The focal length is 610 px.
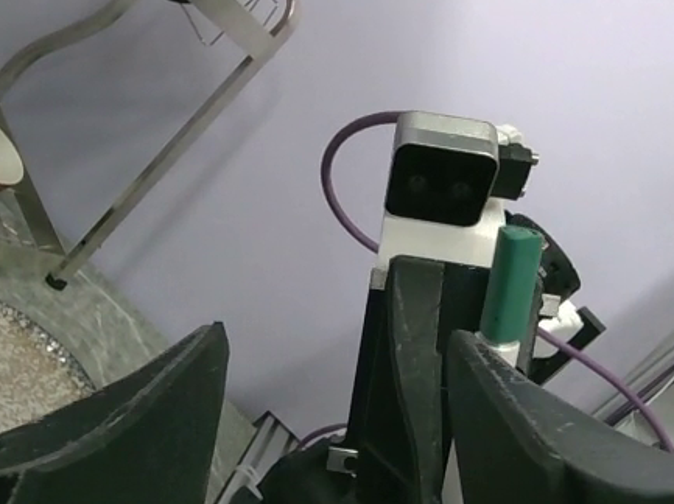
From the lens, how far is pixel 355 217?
0.81m

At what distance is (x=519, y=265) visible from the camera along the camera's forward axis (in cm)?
15.6

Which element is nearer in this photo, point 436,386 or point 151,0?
point 436,386

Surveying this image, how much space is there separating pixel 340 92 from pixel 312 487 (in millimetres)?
494

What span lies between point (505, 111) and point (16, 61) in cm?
61.5

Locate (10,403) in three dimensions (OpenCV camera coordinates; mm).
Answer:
(-267, 124, 502)

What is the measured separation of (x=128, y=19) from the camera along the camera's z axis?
0.80m

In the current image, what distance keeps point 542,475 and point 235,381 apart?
0.82 meters

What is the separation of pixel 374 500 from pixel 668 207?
2.361 feet

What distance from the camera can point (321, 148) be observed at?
80.2 cm

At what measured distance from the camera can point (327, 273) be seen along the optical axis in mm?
824

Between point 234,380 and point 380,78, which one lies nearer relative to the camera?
point 380,78

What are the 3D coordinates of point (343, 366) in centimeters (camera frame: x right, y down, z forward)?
(0.9, 15.8, 84.1)

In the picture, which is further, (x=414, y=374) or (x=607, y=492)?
(x=414, y=374)

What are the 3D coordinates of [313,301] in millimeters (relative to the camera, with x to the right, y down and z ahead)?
(-31, 67, 830)

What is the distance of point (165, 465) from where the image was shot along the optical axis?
10.2 centimetres

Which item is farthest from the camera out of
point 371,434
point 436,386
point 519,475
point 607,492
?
point 371,434

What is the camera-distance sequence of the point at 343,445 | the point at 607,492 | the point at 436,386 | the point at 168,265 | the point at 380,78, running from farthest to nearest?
the point at 168,265
the point at 380,78
the point at 343,445
the point at 436,386
the point at 607,492

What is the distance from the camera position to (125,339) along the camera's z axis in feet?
2.37

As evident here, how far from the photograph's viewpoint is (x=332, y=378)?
84.4cm

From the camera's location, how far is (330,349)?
2.750ft

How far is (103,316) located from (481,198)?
58.9 centimetres

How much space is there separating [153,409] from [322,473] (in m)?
0.45
